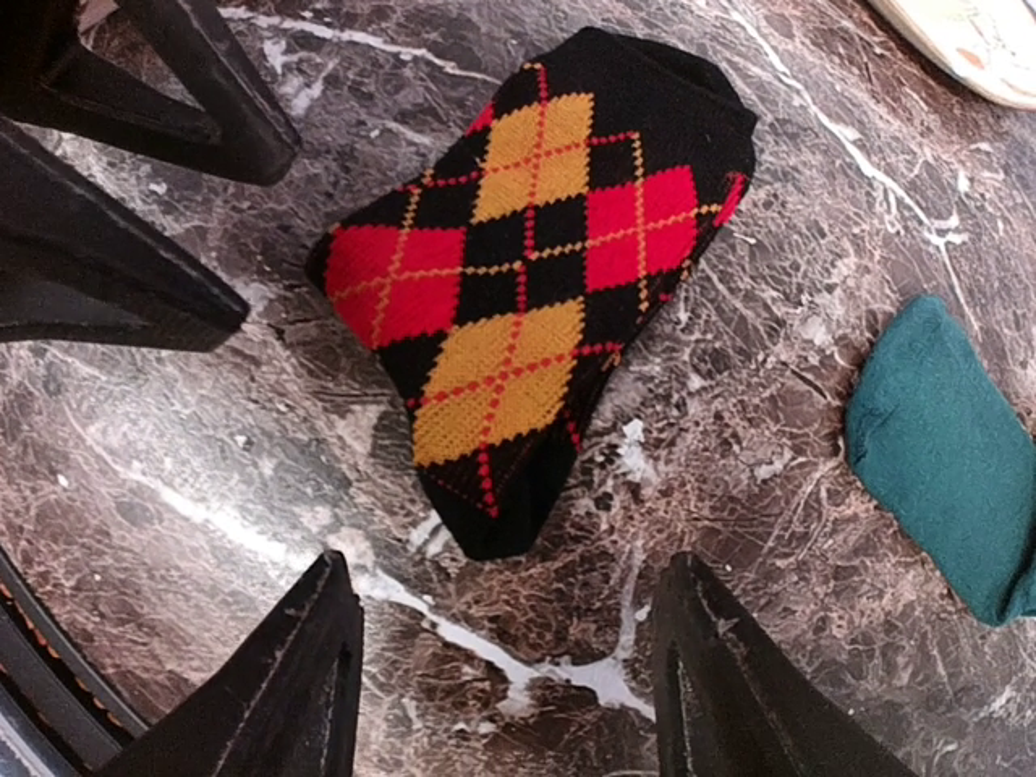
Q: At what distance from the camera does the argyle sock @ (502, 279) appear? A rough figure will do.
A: About 14 cm
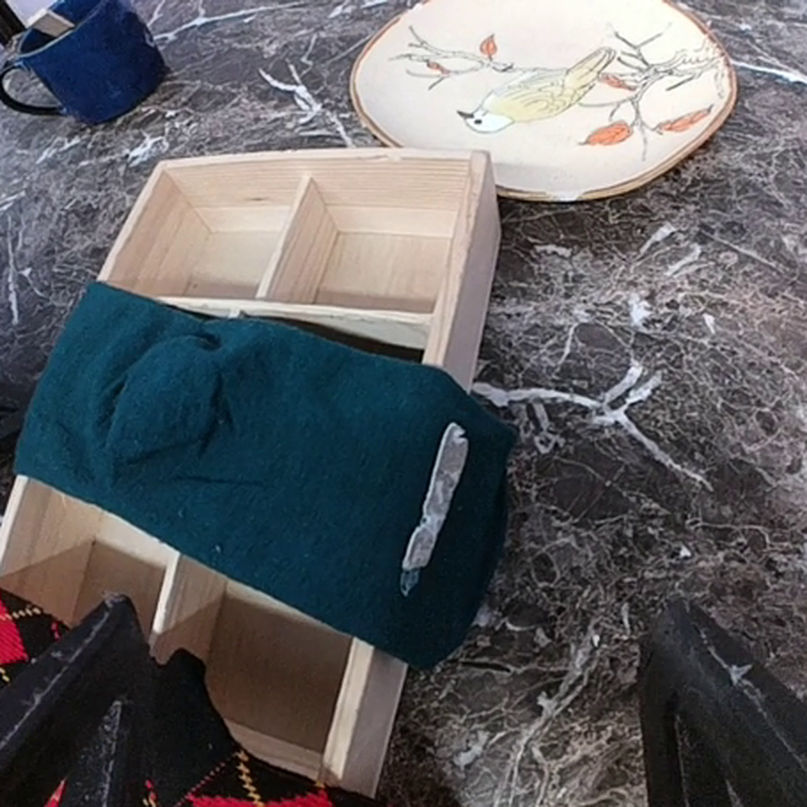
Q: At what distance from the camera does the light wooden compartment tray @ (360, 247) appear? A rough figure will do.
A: About 28 cm
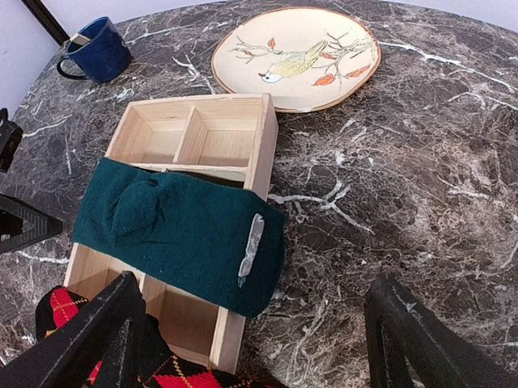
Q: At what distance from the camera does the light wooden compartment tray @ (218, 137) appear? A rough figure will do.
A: About 29 cm
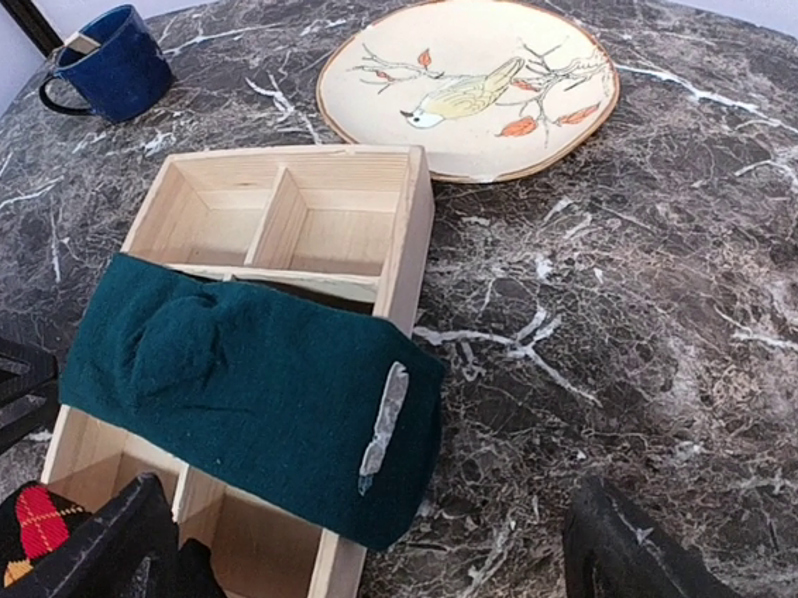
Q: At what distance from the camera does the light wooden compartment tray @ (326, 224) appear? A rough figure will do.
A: About 28 cm
